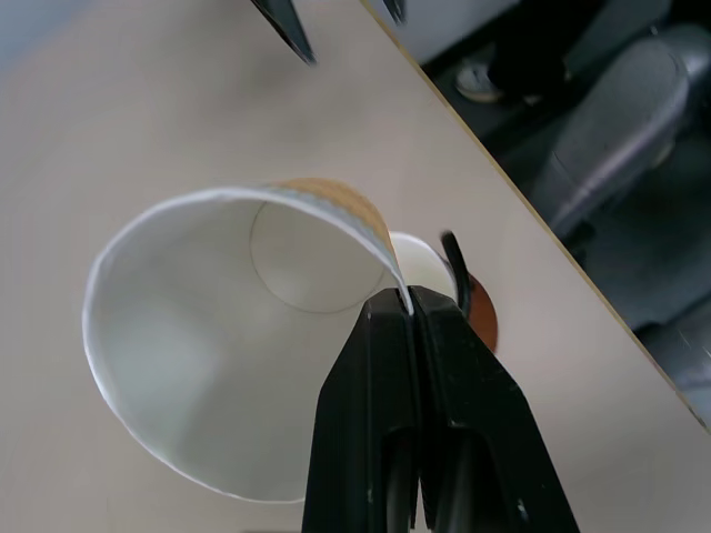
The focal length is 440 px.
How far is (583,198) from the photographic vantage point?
0.512m

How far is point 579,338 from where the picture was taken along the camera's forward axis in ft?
0.909

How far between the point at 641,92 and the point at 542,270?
23.1cm

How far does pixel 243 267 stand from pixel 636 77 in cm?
41.5

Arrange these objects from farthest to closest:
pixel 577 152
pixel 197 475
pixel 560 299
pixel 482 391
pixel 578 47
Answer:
1. pixel 578 47
2. pixel 577 152
3. pixel 560 299
4. pixel 197 475
5. pixel 482 391

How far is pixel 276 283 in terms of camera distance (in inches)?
6.40

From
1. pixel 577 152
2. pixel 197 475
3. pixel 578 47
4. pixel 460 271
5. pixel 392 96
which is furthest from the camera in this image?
pixel 578 47

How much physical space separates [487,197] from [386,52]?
16.2 cm

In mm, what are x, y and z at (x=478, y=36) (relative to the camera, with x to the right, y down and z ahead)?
(269, -516, 957)

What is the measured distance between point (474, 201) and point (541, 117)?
70.2 cm

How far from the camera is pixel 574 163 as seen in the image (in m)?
0.480

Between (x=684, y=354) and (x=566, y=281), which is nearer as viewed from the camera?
(x=566, y=281)

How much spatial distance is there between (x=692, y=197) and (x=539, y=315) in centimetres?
94.5

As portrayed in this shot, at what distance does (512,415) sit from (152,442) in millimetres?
72

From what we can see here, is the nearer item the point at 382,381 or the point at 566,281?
the point at 382,381

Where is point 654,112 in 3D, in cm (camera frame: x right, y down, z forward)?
(27.0, -14.2, 39.1)

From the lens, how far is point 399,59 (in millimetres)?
371

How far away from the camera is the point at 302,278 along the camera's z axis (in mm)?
162

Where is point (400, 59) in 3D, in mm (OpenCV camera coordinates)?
(38, -179, 371)

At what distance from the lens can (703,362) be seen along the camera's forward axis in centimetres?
47.1

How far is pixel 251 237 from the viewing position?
152mm

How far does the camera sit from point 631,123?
407 mm

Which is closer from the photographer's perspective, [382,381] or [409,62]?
[382,381]
